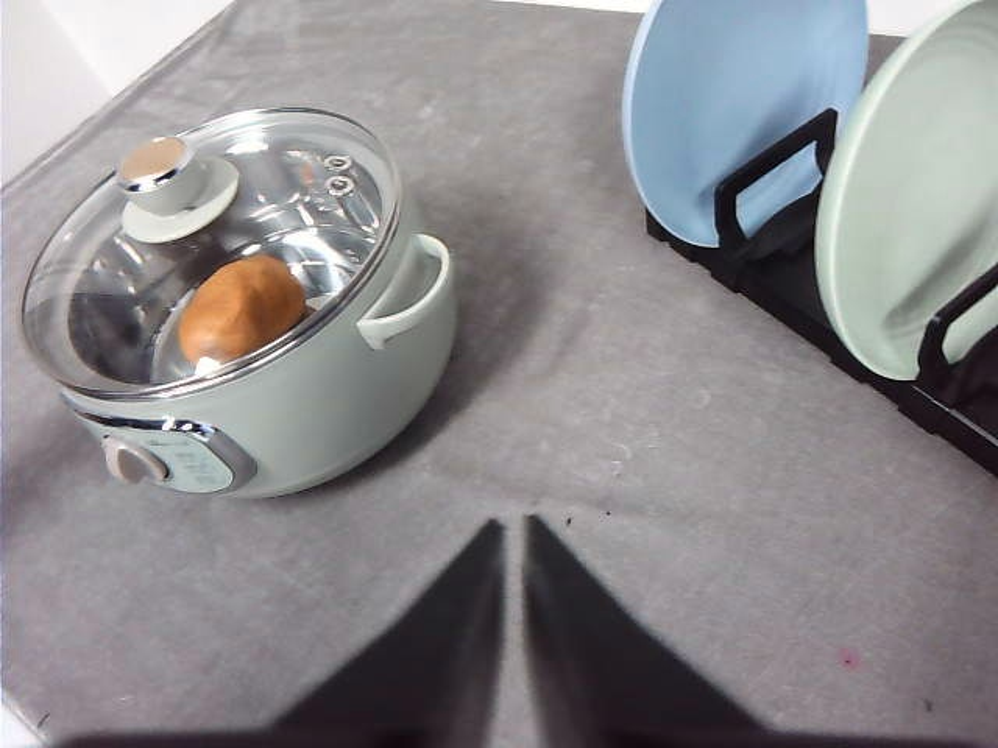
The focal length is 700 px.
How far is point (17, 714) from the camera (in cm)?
42.0
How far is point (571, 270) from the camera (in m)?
0.543
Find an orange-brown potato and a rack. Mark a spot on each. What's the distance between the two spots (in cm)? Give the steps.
Orange-brown potato: pixel (251, 303), depth ≈ 45.1 cm
Rack: pixel (767, 265), depth ≈ 49.1 cm
Gap across the image ≈ 34.5 cm
Depth gap = 49.1 - 45.1 = 4.0 cm
Straight-line distance = √(gap across the image² + depth gap²) = √(34.5² + 4.0²) = 34.7 cm
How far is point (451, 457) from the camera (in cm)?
46.4
